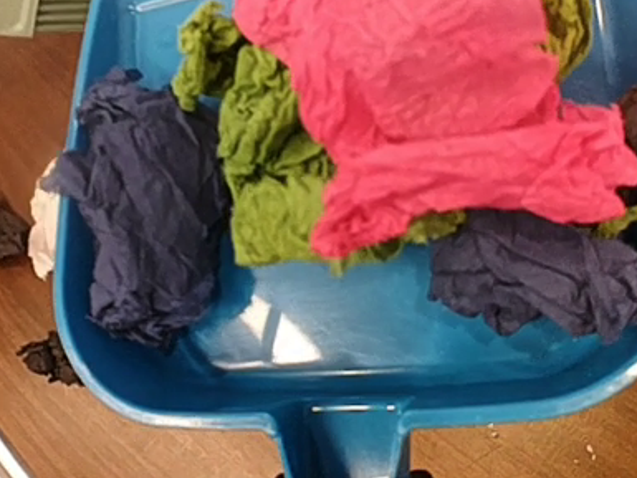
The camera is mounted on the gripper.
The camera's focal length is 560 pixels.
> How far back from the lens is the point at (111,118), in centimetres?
10.2 cm
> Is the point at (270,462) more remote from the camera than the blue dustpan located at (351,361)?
Yes
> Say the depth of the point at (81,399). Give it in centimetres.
27.8 cm
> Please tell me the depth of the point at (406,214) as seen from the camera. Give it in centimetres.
7.2 cm
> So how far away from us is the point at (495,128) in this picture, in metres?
0.066 m
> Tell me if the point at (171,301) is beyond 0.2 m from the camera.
No
